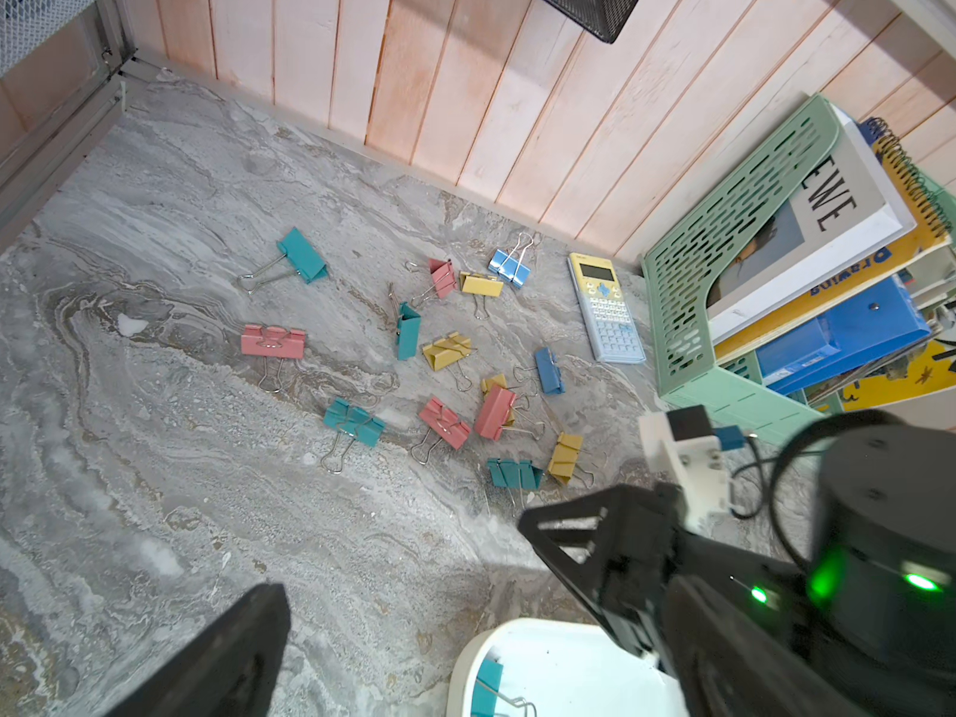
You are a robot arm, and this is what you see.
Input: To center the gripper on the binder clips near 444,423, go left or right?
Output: left
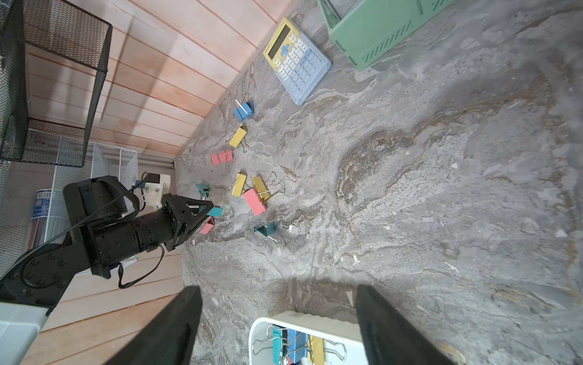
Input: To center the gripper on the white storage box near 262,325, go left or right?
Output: left
